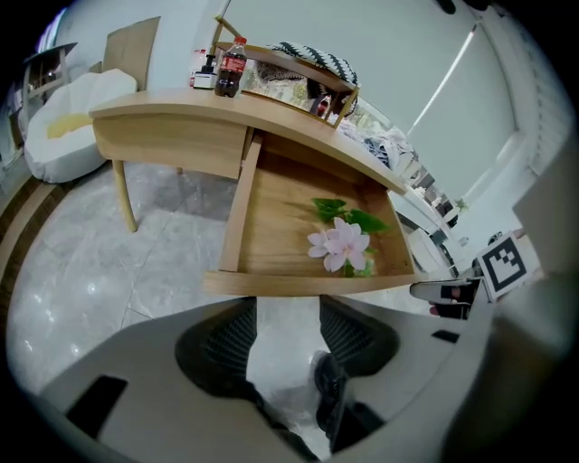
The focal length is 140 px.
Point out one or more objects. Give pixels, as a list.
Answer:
- dark bottle (231, 68)

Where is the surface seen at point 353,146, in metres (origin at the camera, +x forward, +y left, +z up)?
(0.337, -0.186, 0.242)

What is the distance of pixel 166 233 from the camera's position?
0.43m

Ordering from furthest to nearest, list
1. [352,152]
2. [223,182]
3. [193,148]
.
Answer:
[223,182]
[352,152]
[193,148]

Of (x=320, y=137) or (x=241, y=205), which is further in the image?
(x=320, y=137)

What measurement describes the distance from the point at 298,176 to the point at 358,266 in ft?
0.74

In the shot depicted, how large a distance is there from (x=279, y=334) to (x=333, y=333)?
0.42 meters

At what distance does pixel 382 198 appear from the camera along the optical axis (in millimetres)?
316

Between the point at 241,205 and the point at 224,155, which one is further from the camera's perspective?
the point at 224,155

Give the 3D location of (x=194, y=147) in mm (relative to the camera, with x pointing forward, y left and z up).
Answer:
(203, 176, 155)

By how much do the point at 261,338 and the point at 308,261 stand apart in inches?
14.04

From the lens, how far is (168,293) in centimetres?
32.7

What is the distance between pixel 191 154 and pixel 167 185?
1.756ft

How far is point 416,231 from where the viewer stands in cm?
106.5

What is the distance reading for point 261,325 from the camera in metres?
0.39

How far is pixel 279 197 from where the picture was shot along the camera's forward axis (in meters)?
0.24

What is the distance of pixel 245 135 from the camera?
0.20 metres

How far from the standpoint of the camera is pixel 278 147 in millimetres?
300
